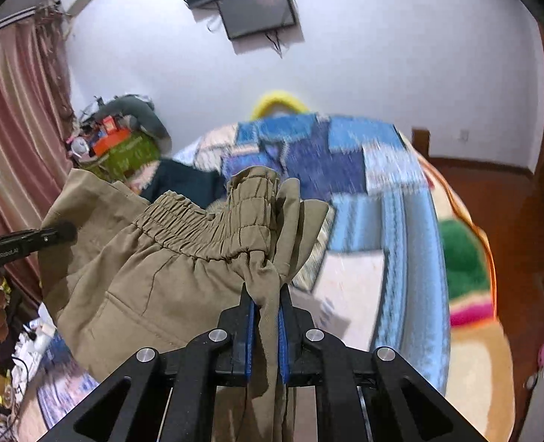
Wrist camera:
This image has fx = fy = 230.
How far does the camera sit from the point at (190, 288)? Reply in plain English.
The picture puts the point at (190, 288) at a depth of 5.6 in.
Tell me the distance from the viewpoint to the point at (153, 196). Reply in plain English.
The camera sees the point at (153, 196) at a depth of 19.2 in.
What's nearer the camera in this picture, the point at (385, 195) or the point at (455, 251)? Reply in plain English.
In the comparison between the point at (385, 195) and the point at (455, 251), the closer to the camera is the point at (455, 251).
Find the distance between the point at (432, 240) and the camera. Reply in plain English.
In camera coordinates, the point at (432, 240) has a depth of 10.5 in.
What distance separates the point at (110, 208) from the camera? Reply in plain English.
The picture puts the point at (110, 208) at a depth of 8.3 in.
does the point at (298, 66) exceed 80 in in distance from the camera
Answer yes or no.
no
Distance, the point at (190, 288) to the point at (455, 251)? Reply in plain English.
distance from the point at (190, 288) to the point at (455, 251) is roughly 12.6 in
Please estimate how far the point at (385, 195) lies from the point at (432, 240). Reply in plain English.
The distance from the point at (385, 195) to the point at (432, 240) is 5.2 in.
